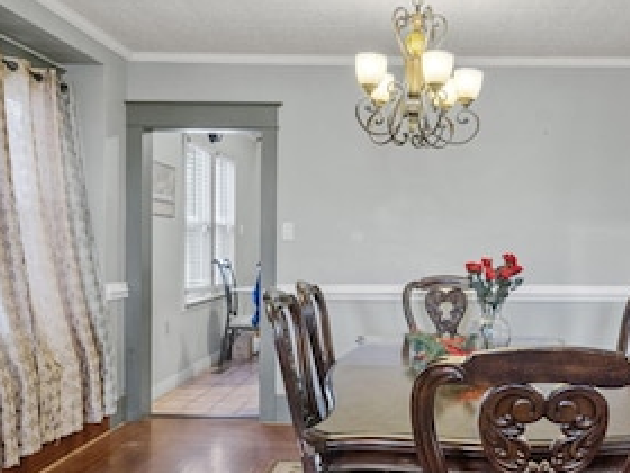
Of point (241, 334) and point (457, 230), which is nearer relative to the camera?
point (457, 230)

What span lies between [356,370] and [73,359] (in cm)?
204

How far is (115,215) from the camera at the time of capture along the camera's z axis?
495cm

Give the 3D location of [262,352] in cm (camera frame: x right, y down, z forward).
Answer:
(-34, 81, 504)

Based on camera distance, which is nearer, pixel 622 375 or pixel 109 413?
pixel 622 375

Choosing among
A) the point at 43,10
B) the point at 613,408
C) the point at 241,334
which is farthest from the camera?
the point at 241,334

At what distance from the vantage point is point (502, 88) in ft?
15.6

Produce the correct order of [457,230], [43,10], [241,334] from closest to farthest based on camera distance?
1. [43,10]
2. [457,230]
3. [241,334]

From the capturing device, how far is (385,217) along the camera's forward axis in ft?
16.0

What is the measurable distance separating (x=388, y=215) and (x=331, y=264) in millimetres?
512

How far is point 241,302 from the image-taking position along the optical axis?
8316 mm

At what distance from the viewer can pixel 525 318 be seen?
4.70 m

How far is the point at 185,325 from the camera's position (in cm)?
654

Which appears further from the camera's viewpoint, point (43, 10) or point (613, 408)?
point (43, 10)

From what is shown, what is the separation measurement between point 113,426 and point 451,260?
2.48 meters

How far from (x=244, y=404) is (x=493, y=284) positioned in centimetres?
313

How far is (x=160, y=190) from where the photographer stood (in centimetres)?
594

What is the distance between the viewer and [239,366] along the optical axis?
7288mm

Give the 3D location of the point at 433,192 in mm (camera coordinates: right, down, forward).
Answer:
(819, -298, 4820)

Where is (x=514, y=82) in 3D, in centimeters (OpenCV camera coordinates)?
(136, -105, 474)

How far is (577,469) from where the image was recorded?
139 centimetres

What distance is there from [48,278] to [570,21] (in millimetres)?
3214

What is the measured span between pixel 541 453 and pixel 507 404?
16cm
